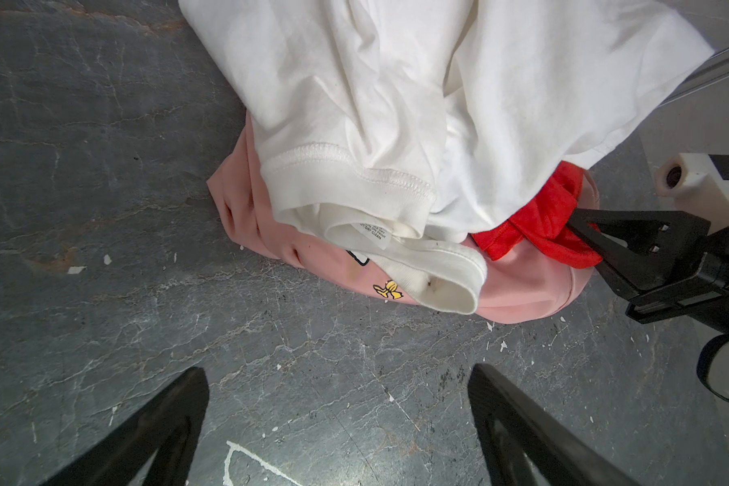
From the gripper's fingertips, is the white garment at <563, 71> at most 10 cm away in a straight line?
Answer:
No.
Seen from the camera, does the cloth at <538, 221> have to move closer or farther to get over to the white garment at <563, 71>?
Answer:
closer
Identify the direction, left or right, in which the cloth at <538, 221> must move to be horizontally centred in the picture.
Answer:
left
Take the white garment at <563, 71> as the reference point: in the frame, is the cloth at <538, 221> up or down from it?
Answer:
down
